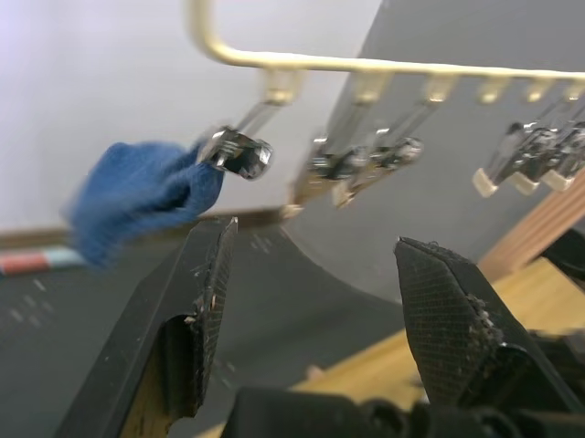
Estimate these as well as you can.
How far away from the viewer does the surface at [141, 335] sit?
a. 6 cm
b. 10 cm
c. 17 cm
a. 6 cm
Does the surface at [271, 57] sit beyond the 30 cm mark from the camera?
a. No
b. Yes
a. No
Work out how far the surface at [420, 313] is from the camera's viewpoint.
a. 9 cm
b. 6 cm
a. 9 cm
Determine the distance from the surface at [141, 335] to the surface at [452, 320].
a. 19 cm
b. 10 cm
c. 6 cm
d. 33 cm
c. 6 cm
